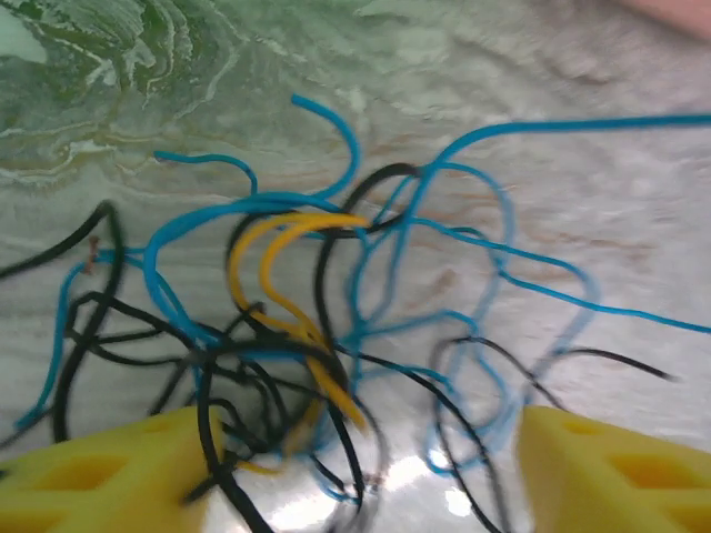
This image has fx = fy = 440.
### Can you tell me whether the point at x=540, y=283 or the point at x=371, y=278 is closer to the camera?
the point at x=371, y=278

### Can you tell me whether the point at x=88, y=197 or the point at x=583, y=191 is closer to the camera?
the point at x=88, y=197

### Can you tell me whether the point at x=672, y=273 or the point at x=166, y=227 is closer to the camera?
the point at x=166, y=227

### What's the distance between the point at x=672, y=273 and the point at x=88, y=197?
about 231mm

